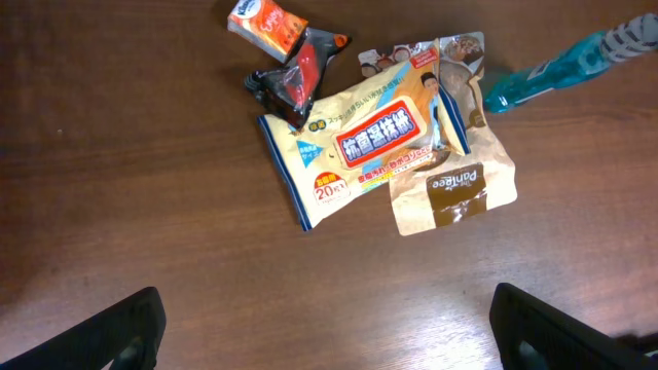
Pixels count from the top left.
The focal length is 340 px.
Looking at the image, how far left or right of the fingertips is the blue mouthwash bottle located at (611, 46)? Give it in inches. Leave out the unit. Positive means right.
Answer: 10.1
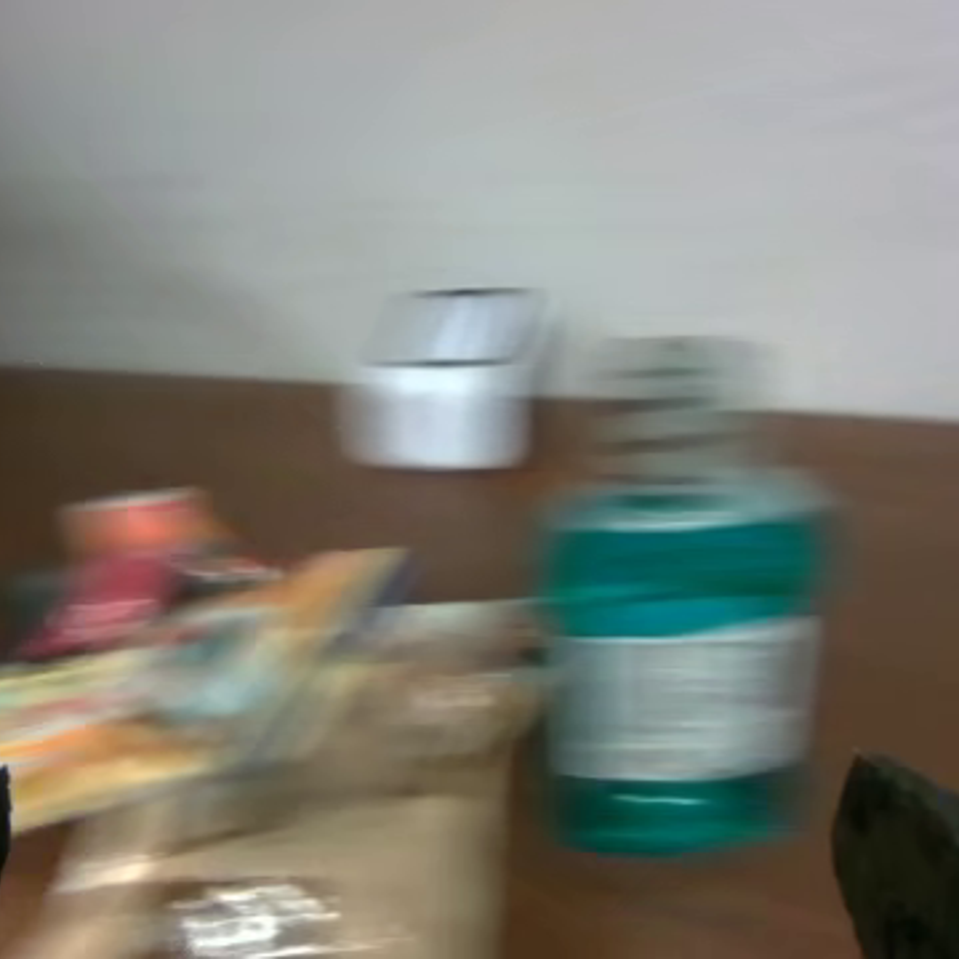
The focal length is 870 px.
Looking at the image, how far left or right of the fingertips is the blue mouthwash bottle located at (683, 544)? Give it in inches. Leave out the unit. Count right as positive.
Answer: 2.8
